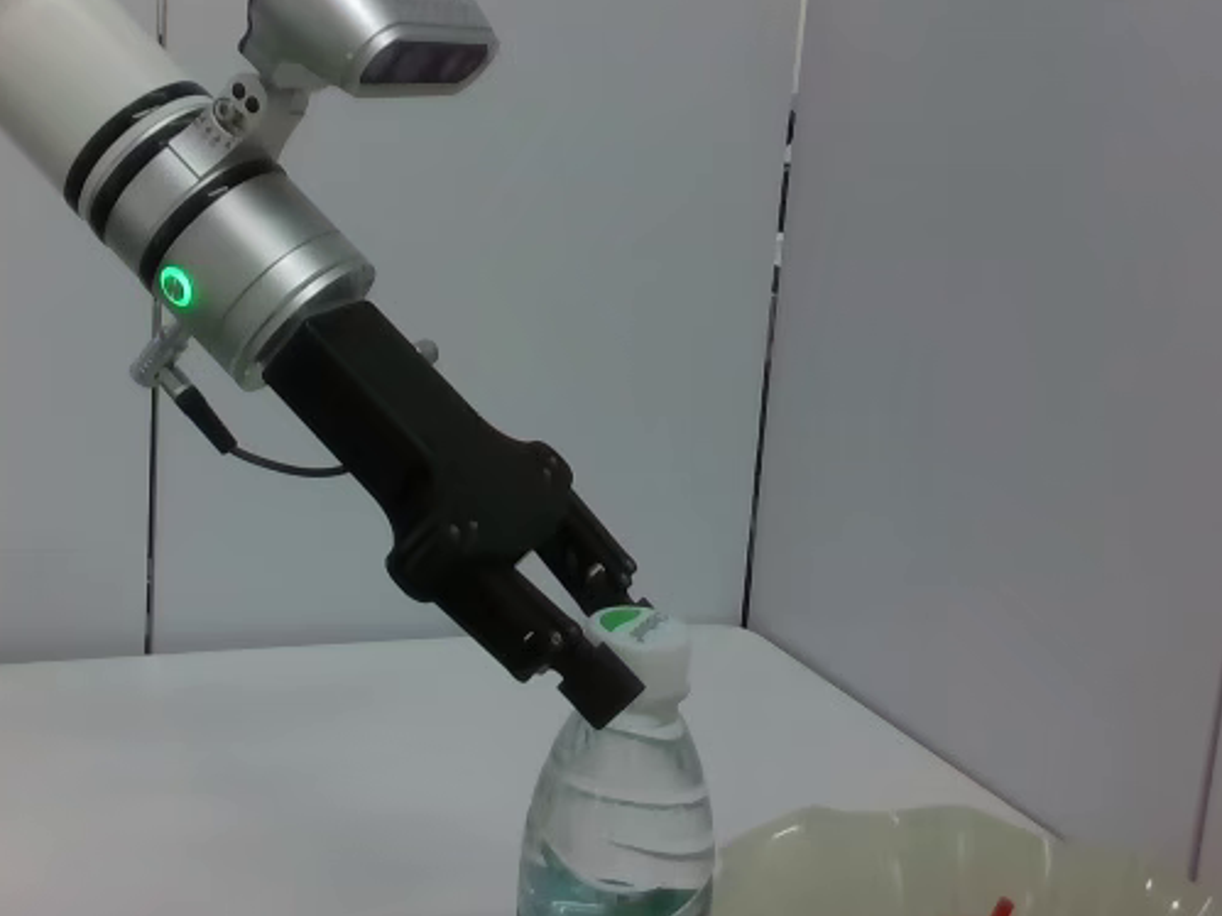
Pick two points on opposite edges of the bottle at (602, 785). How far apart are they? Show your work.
Physical size ≈ 5.4 cm
Endpoints: (536, 783), (707, 790)
Size in the image = √((707 − 536)² + (790 − 783)²) = 171 px
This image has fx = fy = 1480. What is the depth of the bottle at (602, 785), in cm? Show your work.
Depth = focal length × physical size ÷ size in the image = 1480 × 5.4 ÷ 171 = 46.7 cm
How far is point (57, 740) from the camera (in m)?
0.77
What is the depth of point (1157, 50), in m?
0.68
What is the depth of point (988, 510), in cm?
78.9
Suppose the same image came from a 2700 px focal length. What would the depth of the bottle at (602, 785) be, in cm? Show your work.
Depth = focal length × physical size ÷ size in the image = 2700 × 5.4 ÷ 171 = 85.3 cm
